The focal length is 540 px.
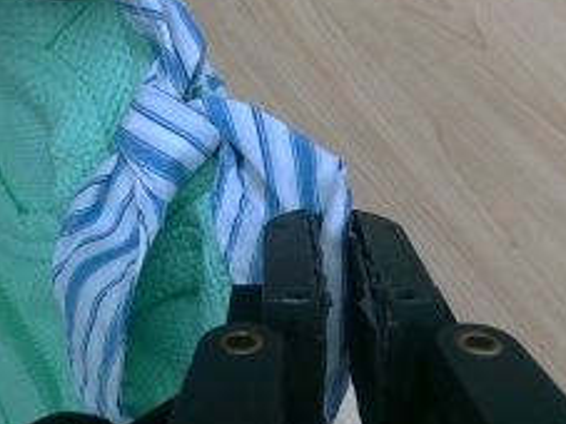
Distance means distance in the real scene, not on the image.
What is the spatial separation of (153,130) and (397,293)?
0.169 feet

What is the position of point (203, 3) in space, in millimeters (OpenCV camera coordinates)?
(-36, -93, 244)

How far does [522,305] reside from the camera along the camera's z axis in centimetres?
20.5

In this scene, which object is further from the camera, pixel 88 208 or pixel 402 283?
pixel 88 208

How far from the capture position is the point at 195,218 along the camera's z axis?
0.326ft

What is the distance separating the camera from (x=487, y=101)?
239 millimetres

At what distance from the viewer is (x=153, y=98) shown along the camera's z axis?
98mm

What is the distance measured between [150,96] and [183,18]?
0.024m

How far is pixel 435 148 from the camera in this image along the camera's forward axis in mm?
227

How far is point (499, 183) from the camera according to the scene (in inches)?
8.83

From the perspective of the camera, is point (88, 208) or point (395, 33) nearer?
point (88, 208)

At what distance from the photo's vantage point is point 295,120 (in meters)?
0.226

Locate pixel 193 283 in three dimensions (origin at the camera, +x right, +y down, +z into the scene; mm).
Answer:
(-17, 13, 102)

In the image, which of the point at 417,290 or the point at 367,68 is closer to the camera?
the point at 417,290

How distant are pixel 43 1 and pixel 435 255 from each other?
0.514ft

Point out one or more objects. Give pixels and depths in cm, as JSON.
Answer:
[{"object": "knot", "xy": [173, 130], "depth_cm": 9.7}]

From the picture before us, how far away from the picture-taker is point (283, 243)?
85 mm

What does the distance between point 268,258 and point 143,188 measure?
0.095ft
